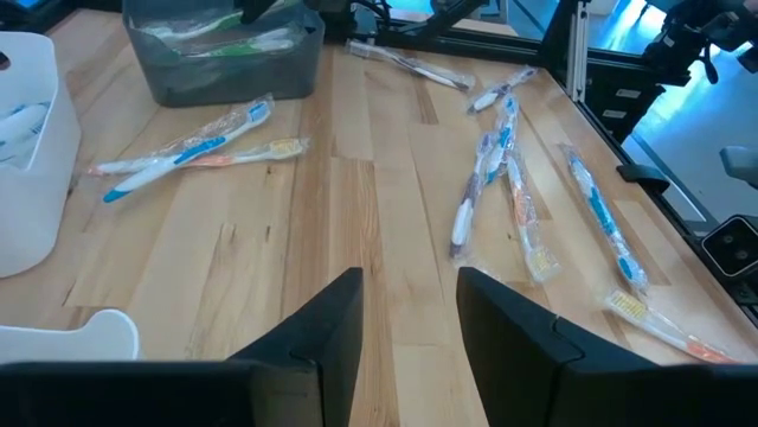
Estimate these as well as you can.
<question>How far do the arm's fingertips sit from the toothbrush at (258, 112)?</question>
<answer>That's about 34.2 cm.</answer>
